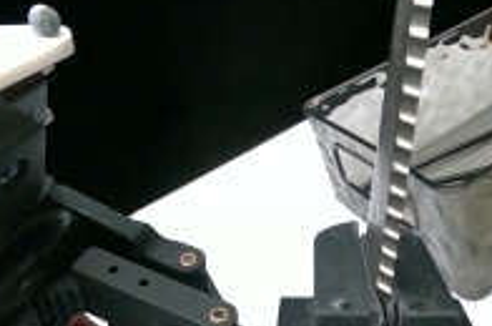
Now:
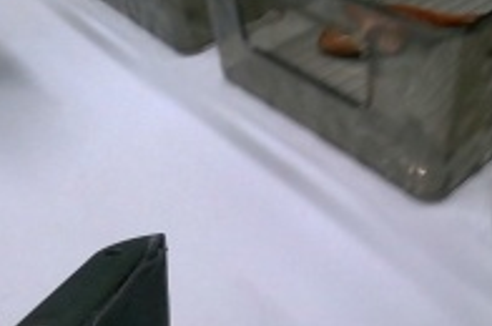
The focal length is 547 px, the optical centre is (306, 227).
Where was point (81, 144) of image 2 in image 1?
out of view
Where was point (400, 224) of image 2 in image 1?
out of view
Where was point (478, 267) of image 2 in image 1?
out of view
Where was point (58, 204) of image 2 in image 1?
out of view
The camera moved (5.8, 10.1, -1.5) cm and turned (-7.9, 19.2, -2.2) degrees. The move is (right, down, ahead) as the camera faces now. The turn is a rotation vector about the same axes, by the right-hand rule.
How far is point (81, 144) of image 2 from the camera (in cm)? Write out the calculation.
In image 1: out of view, so can't triangulate
Depth by eye ≈ 26.9 cm
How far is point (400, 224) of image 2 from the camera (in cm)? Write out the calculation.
In image 1: out of view, so can't triangulate
Depth by eye ≈ 21.6 cm
